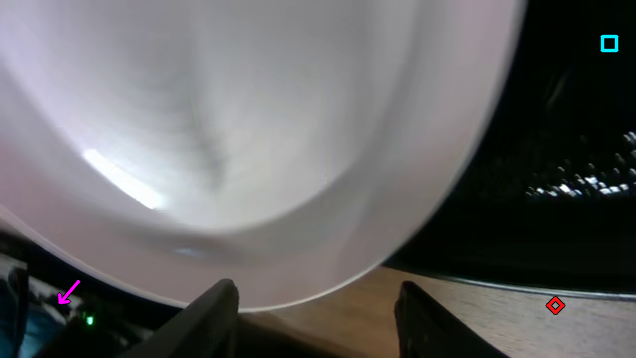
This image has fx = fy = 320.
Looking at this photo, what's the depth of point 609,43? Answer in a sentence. Point 609,43 has a depth from the camera of 80 millimetres.
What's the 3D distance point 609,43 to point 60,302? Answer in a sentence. Point 60,302 lies at a distance from point 609,43 of about 387 millimetres.
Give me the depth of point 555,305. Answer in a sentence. The distance between the lens and point 555,305 is 130 millimetres.
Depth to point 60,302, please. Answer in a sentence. Point 60,302 has a depth from the camera of 281 millimetres.
